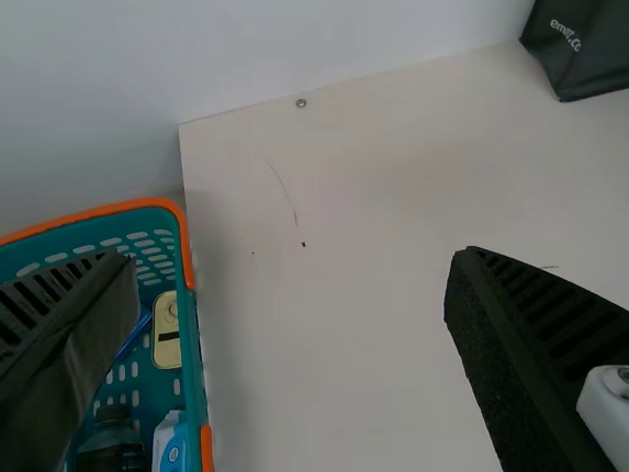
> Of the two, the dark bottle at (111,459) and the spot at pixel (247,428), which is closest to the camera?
the spot at pixel (247,428)
